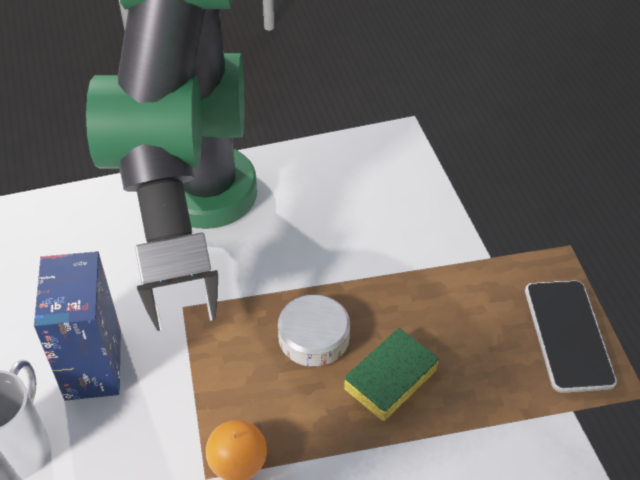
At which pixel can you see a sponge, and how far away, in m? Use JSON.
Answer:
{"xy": [391, 373], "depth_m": 1.013}

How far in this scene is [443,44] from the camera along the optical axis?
2.454m

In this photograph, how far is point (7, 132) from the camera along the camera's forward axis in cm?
221.0

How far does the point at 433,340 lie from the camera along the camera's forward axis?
3.527 ft

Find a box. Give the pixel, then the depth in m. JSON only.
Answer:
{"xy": [78, 325], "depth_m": 0.911}

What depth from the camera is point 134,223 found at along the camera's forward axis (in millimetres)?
1191

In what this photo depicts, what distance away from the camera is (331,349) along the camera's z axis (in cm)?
102.7

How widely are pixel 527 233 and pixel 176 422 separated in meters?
1.213

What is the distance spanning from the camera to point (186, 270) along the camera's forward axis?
95.7cm

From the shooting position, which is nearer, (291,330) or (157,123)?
(157,123)

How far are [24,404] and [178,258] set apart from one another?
214 mm

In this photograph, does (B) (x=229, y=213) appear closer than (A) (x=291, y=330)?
No

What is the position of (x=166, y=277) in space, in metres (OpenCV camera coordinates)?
(-0.164, 0.040, 0.954)

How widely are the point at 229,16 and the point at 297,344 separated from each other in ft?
5.557

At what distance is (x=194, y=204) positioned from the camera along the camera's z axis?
3.829ft

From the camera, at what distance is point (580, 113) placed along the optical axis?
2277mm

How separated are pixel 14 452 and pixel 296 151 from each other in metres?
0.578

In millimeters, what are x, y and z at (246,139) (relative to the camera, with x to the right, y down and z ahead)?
(-182, -248, 2202)

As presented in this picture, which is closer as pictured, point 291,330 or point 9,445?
point 9,445
